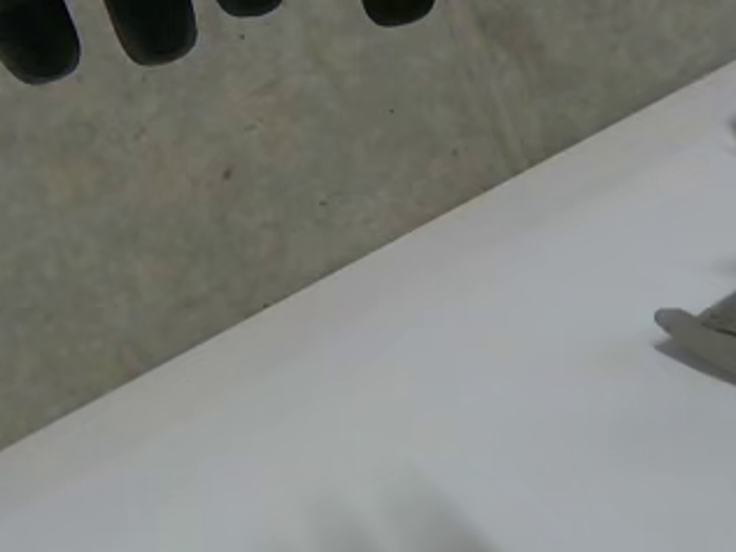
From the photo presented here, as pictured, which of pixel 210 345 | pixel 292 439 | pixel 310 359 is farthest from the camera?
pixel 210 345

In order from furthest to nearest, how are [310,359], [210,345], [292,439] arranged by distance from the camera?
[210,345]
[310,359]
[292,439]

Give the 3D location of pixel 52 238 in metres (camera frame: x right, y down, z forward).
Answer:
(-0.216, -0.026, 0.639)

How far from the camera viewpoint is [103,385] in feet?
2.162

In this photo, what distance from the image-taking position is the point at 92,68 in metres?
0.627

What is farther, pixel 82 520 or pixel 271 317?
pixel 271 317

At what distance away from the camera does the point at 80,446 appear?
58.2 cm

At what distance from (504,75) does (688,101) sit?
5.66 inches

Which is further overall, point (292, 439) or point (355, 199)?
point (355, 199)

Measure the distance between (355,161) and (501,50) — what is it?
0.143 meters

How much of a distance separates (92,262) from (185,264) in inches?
2.49

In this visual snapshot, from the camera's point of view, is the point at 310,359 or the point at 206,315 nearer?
the point at 310,359

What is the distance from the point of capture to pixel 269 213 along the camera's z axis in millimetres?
672

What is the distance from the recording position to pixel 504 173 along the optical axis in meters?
0.711

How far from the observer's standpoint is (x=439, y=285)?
56.9 cm

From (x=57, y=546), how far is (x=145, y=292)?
0.236 meters

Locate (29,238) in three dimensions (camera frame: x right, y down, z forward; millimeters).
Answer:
(-230, -25, 635)

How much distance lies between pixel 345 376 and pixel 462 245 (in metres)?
0.158

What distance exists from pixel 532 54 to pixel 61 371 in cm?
42.0

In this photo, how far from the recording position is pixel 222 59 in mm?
648

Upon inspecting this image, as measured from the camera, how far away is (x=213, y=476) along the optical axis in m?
0.454

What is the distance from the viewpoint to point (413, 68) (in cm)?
68.2

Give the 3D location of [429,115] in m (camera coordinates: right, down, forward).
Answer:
(0.047, -0.121, 0.690)
